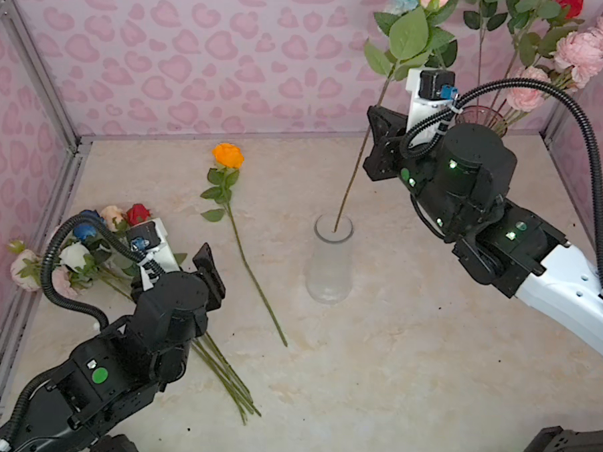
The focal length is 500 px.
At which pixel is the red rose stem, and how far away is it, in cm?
(571, 4), 90.7 cm
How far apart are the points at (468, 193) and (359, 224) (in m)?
0.57
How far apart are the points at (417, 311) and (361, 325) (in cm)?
11.3
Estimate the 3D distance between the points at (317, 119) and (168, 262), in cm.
70.6
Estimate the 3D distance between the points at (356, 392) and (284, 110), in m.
0.66
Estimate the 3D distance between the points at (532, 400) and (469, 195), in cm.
53.7
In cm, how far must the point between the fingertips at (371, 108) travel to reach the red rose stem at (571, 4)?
51.3
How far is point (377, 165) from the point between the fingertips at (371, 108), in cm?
11.1
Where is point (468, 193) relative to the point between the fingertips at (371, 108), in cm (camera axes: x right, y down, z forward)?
7.1, 11.0, -16.8
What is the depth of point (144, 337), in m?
0.51
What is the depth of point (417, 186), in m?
0.58
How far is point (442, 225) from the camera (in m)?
0.55
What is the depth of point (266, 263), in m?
1.01
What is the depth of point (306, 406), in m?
0.83
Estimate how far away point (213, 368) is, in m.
0.87
